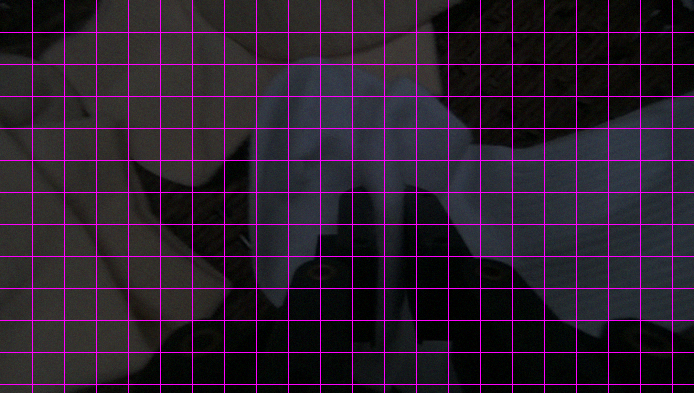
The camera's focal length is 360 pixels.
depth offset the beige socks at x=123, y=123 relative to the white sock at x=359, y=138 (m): 0.021
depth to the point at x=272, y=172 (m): 0.086
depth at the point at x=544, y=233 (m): 0.106
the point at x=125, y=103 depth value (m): 0.111
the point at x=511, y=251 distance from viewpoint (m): 0.104
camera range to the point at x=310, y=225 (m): 0.090
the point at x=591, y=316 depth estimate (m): 0.096
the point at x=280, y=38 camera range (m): 0.109
